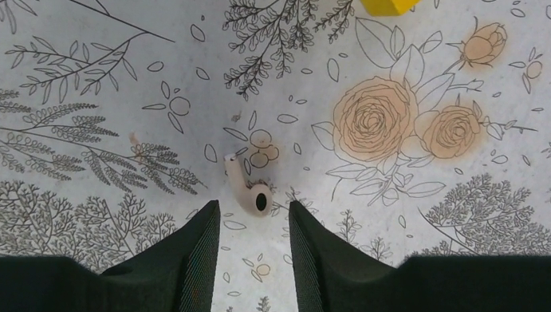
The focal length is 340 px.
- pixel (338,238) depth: 9.9 cm.
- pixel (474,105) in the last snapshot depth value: 16.2 cm.
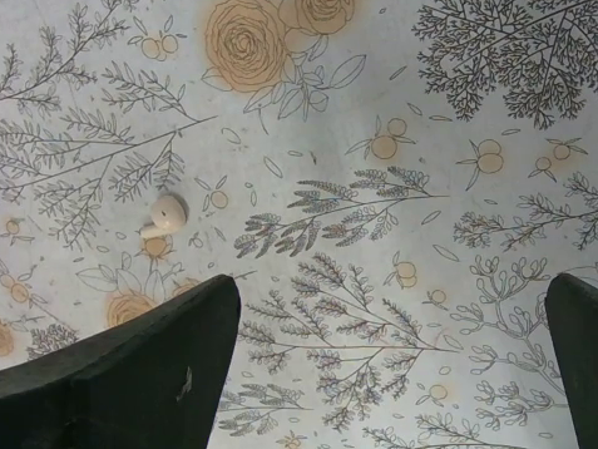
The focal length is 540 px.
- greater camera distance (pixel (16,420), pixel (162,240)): Pixel (162,240).
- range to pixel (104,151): 29.6 cm.
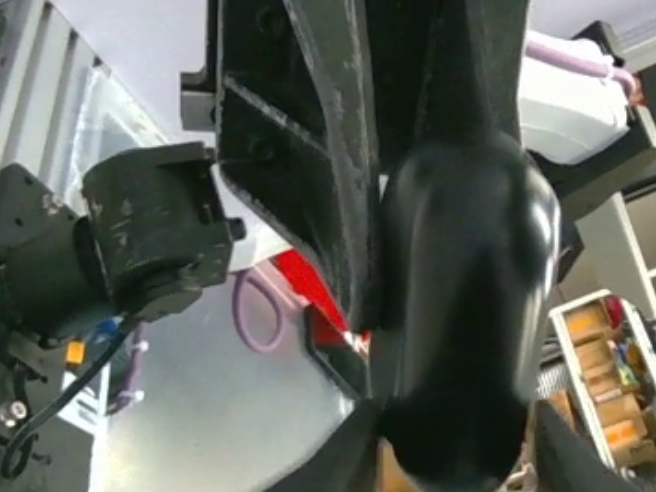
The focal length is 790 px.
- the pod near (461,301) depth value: 12.2 cm.
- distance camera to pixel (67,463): 49.9 cm.
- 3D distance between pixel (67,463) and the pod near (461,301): 43.3 cm.
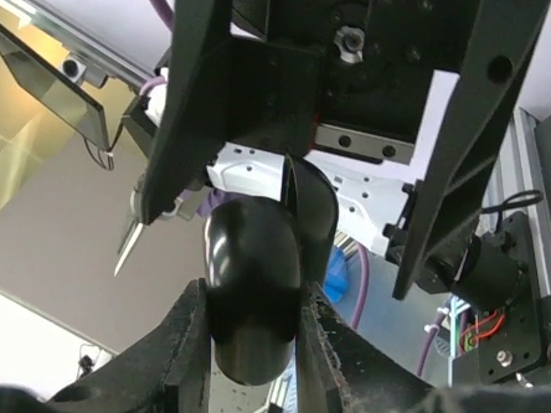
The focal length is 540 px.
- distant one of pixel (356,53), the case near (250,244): Pixel (356,53).
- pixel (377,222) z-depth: 49.8 cm.
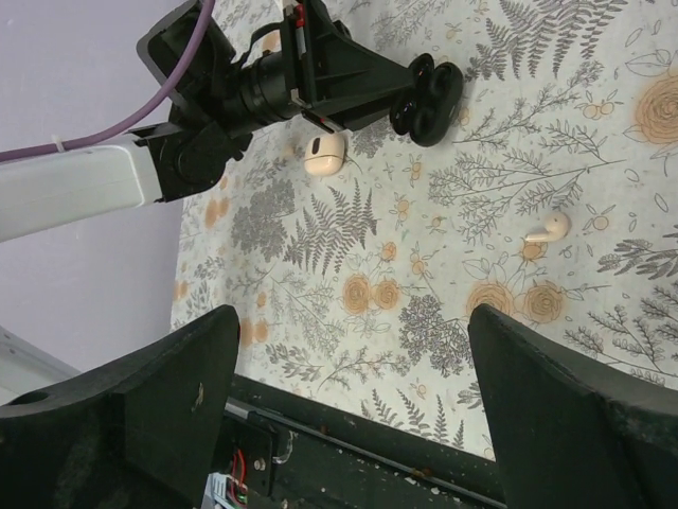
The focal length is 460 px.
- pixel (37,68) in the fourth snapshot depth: 74.7 cm.
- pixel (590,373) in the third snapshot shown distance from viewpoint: 410.4 cm.
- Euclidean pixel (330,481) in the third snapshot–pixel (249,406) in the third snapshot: 65.9 cm.
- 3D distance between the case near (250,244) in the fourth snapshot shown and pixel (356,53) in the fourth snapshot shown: 13.9 cm.
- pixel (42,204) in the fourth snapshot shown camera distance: 235.1 cm.
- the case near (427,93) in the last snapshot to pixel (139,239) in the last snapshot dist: 61.6 cm.
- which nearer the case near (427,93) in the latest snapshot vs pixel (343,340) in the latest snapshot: The case near (427,93) in the latest snapshot.
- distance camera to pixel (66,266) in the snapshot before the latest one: 225.1 cm.
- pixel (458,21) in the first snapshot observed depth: 14.5 cm.
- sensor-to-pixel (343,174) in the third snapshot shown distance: 14.8 cm.
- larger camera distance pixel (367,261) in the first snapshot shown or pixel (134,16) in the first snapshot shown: Pixel (134,16) in the first snapshot shown.
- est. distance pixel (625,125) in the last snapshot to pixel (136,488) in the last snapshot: 32.0 cm.
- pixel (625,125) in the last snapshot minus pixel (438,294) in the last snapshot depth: -9.4 cm.
